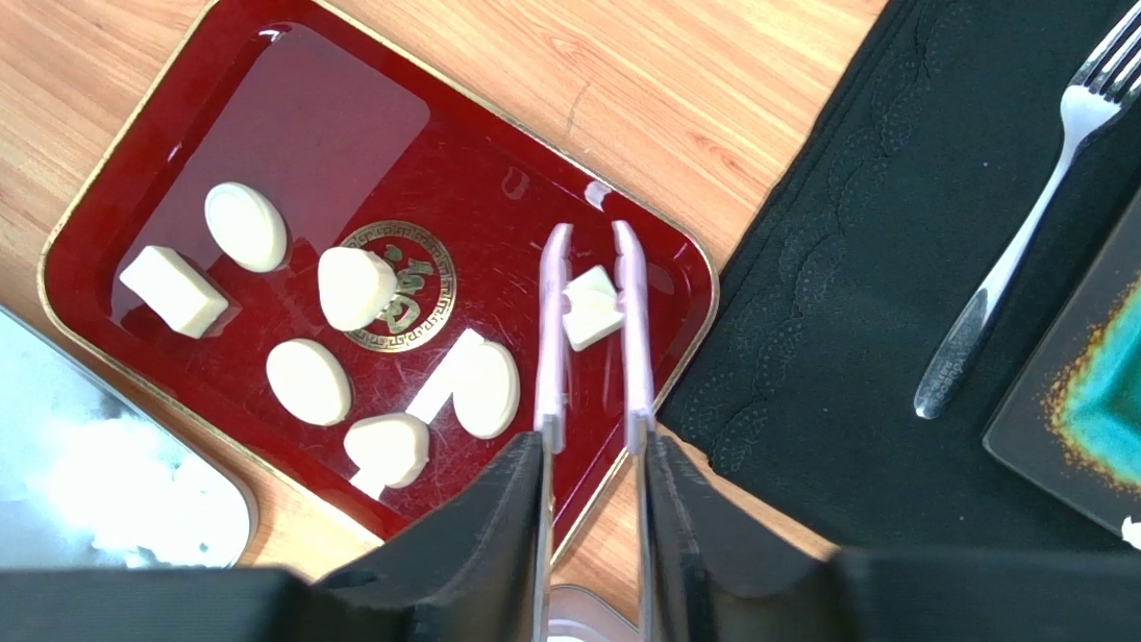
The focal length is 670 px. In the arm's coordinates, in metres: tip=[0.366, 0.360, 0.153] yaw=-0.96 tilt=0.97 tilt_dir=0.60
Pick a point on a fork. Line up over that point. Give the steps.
Fork: at (1089, 112)
Spot straight below the gripper: (590, 443)
Offset right in the picture ≈ 0.206 m
Offset up in the picture ≈ 0.133 m
Picture right, in the arm's axes = (cos(yaw), sin(yaw)) = (cos(-0.96), sin(-0.96)) = (0.574, -0.819)
Picture up, in the arm's axes = (-sin(yaw), cos(yaw)) = (0.819, 0.574)
Move = offset right * picture right + offset up * picture up = 0.206 * (0.574, -0.819) + 0.133 * (0.819, 0.574) = (0.227, -0.092) m
New position = tip + move = (0.366, 0.360) + (0.227, -0.092) = (0.593, 0.268) m
Distance to move = sqrt(0.227^2 + (-0.092)^2) = 0.245 m
Lined up before the move (within 0.02 m)? 0.245 >= 0.02, so no
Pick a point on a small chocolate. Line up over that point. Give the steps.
Small chocolate: at (591, 309)
Spot straight below the gripper: (590, 443)
Offset right in the picture ≈ 0.001 m
Offset up in the picture ≈ 0.053 m
Picture right, in the arm's axes = (cos(yaw), sin(yaw)) = (cos(-0.96), sin(-0.96)) = (0.574, -0.819)
Picture up, in the arm's axes = (-sin(yaw), cos(yaw)) = (0.819, 0.574)
Move = offset right * picture right + offset up * picture up = 0.001 * (0.574, -0.819) + 0.053 * (0.819, 0.574) = (0.044, 0.030) m
New position = tip + move = (0.366, 0.360) + (0.044, 0.030) = (0.410, 0.390) m
Distance to move = sqrt(0.044^2 + 0.030^2) = 0.053 m
Lined up before the move (within 0.02 m)? 0.053 >= 0.02, so no
